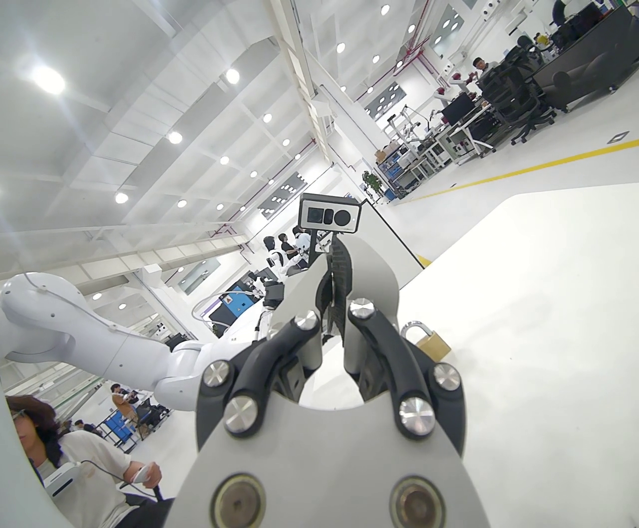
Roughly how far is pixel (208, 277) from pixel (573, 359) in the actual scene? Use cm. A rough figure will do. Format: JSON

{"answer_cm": 628}

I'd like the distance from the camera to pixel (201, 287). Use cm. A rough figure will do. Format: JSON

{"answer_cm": 565}

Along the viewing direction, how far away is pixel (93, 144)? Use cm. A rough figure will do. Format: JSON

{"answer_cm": 274}

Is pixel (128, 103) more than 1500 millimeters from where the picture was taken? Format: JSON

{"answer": true}

